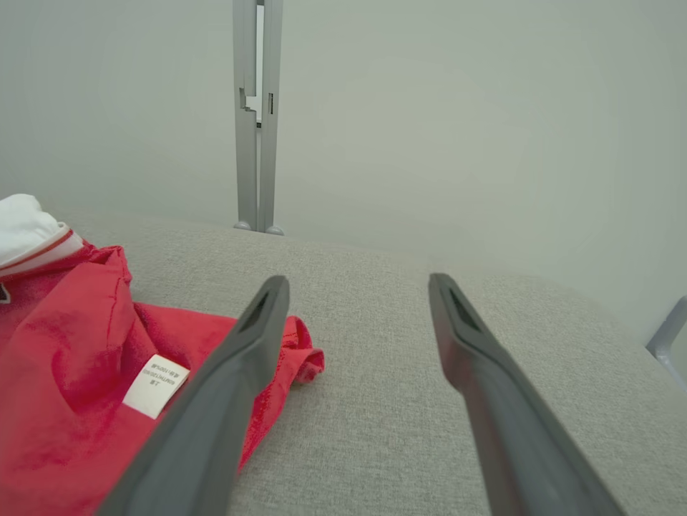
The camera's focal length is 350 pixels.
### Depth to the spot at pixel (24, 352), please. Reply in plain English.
18.9cm or so.

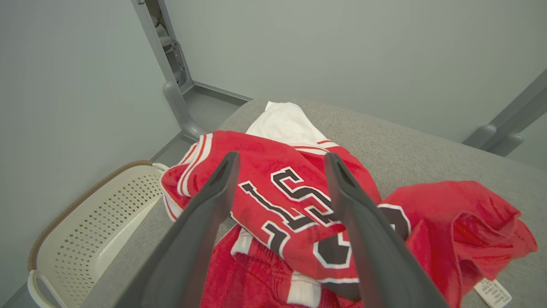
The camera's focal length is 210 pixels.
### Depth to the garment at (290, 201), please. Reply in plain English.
16.0cm or so.

